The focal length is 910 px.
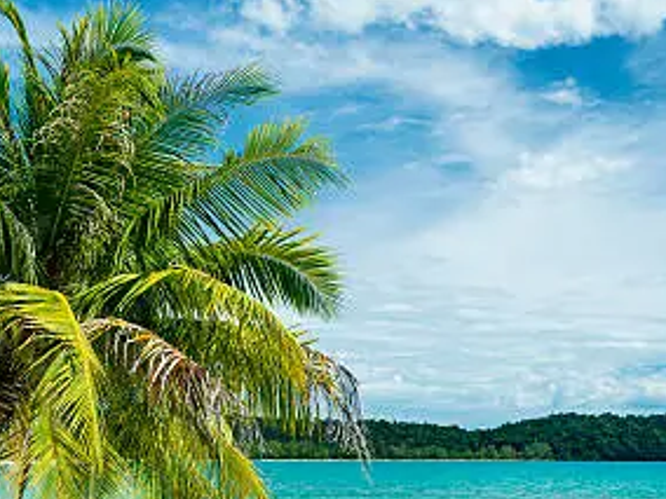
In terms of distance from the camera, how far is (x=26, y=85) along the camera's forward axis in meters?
9.54

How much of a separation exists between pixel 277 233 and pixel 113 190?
5.62ft

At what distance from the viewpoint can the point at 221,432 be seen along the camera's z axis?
314 inches

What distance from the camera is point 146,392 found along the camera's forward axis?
7.82 m

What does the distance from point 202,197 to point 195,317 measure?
4.31 ft

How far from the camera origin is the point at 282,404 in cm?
874

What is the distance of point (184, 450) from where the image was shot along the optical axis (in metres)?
8.88

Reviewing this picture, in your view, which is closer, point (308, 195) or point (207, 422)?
point (207, 422)

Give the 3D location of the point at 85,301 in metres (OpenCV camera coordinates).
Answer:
(-2.39, 0.50, 8.68)

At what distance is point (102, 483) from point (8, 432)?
128 cm

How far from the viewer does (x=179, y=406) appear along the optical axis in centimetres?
778

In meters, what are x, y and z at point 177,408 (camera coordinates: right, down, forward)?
(-1.38, 1.41, 7.90)

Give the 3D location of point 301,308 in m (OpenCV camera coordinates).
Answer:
(-0.34, 0.63, 9.69)

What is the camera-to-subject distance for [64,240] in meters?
9.17

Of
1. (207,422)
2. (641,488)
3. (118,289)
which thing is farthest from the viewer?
(641,488)

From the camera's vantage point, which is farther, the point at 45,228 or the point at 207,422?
the point at 45,228

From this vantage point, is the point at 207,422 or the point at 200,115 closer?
the point at 207,422

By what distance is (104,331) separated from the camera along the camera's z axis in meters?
7.92

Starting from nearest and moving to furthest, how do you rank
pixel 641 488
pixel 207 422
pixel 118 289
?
1. pixel 207 422
2. pixel 118 289
3. pixel 641 488

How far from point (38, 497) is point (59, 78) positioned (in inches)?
185

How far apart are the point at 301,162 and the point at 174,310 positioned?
6.78ft

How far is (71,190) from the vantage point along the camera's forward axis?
8890mm

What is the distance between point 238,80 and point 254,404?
363cm
